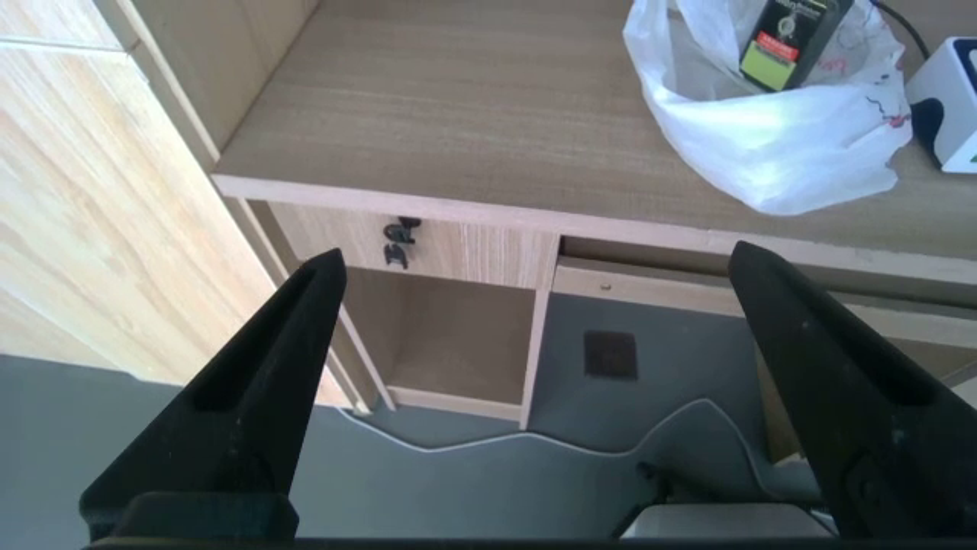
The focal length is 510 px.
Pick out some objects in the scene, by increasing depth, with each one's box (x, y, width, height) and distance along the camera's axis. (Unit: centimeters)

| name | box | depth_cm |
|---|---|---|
| white plastic bag | [624, 0, 287, 215] | 38.4 |
| wooden cabinet | [272, 203, 287, 86] | 51.6 |
| wooden cabinet | [0, 2, 273, 381] | 59.2 |
| wooden cabinet | [345, 269, 189, 151] | 100.0 |

